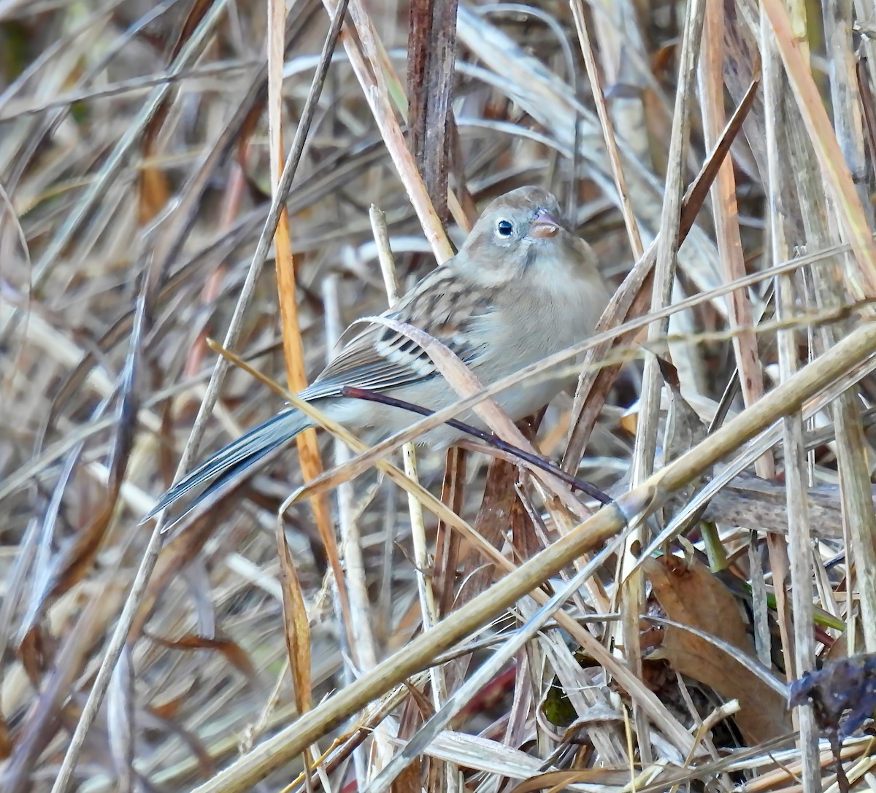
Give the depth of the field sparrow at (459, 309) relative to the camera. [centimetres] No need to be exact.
Roughly 43 centimetres.

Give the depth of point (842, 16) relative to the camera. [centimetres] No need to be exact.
Roughly 31 centimetres.

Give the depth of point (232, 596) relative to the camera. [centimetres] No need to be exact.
Roughly 45 centimetres.

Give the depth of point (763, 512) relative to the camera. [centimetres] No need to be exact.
Roughly 31 centimetres.

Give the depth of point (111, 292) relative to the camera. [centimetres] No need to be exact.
Roughly 53 centimetres.

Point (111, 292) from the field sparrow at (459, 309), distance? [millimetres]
Straight line: 161 millimetres.

